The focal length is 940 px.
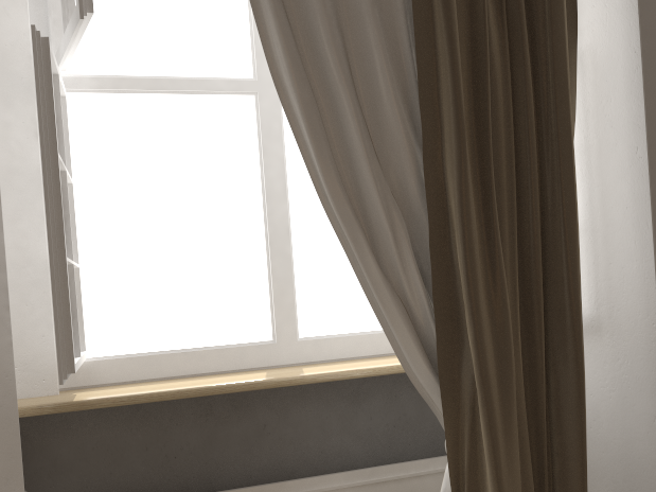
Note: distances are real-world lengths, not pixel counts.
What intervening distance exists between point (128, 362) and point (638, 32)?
190cm

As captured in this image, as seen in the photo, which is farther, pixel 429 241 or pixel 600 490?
pixel 600 490

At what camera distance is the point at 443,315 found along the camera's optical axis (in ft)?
8.46

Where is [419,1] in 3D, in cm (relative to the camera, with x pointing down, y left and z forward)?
(-67, -25, 261)

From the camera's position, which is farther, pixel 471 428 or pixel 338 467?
pixel 338 467

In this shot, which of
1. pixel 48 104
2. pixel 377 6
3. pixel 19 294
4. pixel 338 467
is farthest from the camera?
pixel 338 467

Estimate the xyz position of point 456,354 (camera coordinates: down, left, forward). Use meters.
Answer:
(0.30, -0.36, 2.58)

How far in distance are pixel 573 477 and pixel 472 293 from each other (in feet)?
2.10

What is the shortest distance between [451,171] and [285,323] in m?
1.05

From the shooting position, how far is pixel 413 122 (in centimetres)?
266

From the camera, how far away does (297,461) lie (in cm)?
322

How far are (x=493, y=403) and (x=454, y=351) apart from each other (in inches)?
7.2

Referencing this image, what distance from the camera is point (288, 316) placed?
3.36 meters

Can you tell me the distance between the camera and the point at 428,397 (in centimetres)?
267

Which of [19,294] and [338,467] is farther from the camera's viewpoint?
[338,467]

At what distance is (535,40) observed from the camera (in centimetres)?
276

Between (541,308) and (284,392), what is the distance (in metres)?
0.98

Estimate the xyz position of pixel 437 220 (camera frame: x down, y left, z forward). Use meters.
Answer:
(-0.07, -0.30, 2.59)

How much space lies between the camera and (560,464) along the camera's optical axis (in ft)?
8.77

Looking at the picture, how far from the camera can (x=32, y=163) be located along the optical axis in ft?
9.72

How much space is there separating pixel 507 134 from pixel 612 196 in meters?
0.43

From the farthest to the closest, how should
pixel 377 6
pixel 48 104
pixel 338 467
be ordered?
pixel 338 467
pixel 377 6
pixel 48 104

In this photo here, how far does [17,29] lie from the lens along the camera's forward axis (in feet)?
9.76
